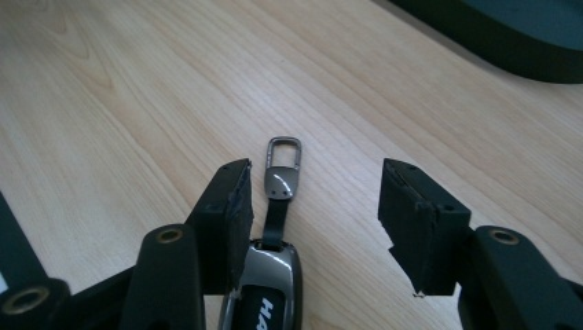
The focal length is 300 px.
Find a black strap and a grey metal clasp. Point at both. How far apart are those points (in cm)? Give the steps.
Black strap: at (274, 227), depth ≈ 16.4 cm
Grey metal clasp: at (282, 175), depth ≈ 18.0 cm
Gap across the image ≈ 2.8 cm
Depth gap = 18.0 - 16.4 = 1.6 cm
Straight-line distance = √(gap across the image² + depth gap²) = √(2.8² + 1.6²) = 3.2 cm
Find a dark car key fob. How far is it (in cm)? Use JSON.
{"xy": [261, 305], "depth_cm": 14.7}
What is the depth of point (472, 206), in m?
0.174
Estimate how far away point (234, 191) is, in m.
0.082
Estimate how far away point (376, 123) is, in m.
0.197
